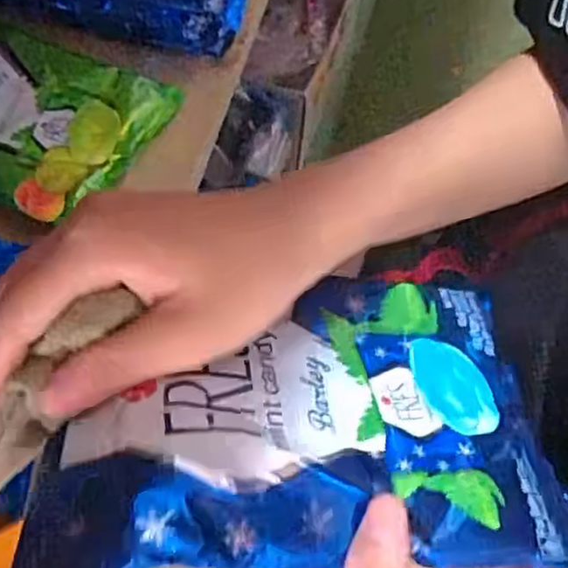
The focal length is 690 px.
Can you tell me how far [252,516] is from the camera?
0.217 meters

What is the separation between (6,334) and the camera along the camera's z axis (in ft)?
0.744

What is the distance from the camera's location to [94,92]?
489mm

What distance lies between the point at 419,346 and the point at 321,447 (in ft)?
0.242

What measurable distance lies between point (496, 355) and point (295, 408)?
104mm

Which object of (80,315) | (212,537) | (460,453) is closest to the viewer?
(212,537)

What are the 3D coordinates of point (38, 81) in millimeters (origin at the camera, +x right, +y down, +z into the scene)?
(-169, -136, 491)

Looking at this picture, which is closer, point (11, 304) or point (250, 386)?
point (11, 304)

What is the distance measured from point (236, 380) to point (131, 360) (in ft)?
0.132

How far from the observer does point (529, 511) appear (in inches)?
9.80

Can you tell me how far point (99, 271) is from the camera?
23.0 centimetres

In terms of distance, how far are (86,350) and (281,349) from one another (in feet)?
0.250

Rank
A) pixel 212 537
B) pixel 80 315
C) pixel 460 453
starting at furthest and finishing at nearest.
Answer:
pixel 460 453 → pixel 80 315 → pixel 212 537

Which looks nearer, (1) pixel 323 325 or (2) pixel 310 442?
(2) pixel 310 442

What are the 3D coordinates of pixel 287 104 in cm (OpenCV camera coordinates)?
(0.4, -20.4, 83.2)

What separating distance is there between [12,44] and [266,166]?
1.032 ft

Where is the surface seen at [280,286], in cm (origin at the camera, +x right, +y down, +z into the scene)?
(-0.2, 0.2, 25.0)

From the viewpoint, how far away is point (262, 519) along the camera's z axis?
0.714 feet

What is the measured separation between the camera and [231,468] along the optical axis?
0.222 m

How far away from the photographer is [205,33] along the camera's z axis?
506 mm

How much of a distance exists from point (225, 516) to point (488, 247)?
0.190 meters

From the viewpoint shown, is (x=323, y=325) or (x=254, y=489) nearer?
(x=254, y=489)

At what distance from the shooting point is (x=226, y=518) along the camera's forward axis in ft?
0.700
